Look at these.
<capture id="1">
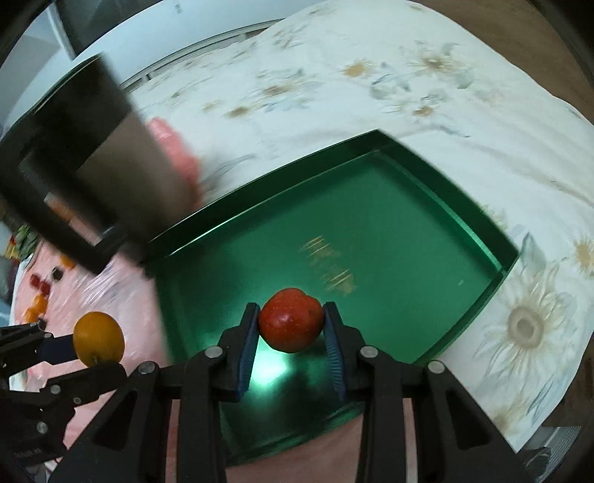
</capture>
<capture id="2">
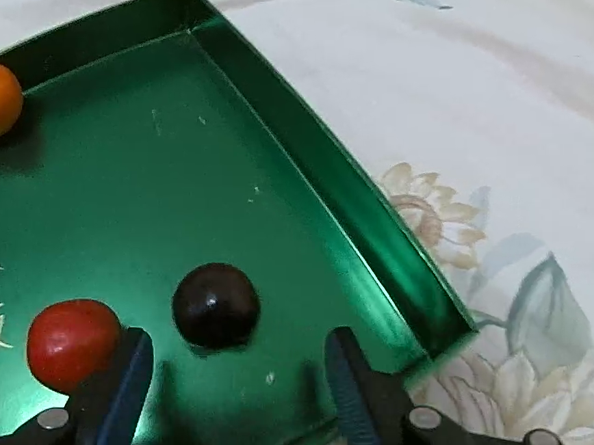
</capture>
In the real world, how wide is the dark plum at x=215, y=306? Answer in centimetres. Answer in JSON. {"answer_cm": 2.8}
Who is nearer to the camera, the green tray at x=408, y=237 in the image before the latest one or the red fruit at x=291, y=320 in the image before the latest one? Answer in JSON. {"answer": "red fruit"}
